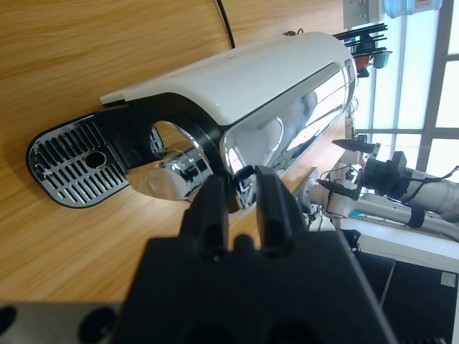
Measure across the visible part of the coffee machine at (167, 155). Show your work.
Physical size ≈ 31.1 cm
Edge pixels: (52, 197), (353, 88)
Size in pixels = √((353 - 52)² + (197 - 88)²) = 320 px
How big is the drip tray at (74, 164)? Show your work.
Physical size ≈ 8.4 cm
Edge pixels: (52, 129), (98, 203)
Size in pixels = √((98 - 52)² + (203 - 129)²) = 87 px
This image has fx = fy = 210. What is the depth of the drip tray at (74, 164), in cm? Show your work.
Depth = focal length · physical size / size in pixels = 210 · 8.4 / 87 = 20.3 cm
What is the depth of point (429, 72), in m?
2.009
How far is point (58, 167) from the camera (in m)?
0.203
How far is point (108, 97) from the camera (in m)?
0.220
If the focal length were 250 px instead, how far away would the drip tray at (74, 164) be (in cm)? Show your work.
Depth = focal length · physical size / size in pixels = 250 · 8.4 / 87 = 24.1 cm
